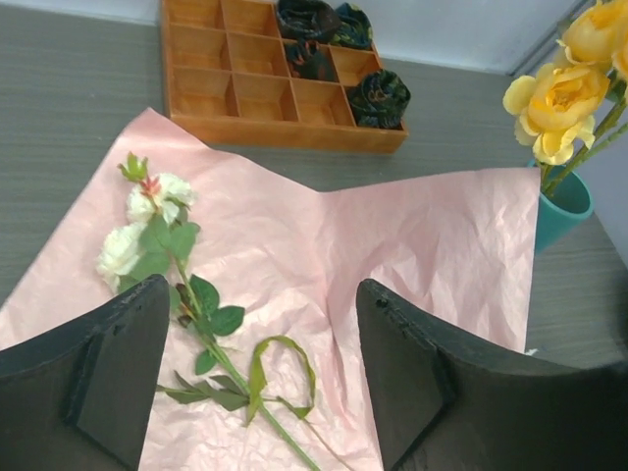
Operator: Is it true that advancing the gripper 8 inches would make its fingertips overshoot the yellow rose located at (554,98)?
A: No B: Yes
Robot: B
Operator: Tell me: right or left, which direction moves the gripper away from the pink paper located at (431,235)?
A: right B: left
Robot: B
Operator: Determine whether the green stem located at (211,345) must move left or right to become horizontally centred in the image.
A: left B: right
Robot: B
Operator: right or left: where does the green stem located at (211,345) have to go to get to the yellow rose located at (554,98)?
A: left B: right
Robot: B
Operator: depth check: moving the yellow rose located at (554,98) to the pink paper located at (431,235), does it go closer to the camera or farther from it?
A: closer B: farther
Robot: B
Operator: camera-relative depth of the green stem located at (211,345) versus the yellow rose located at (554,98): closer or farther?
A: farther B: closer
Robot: A
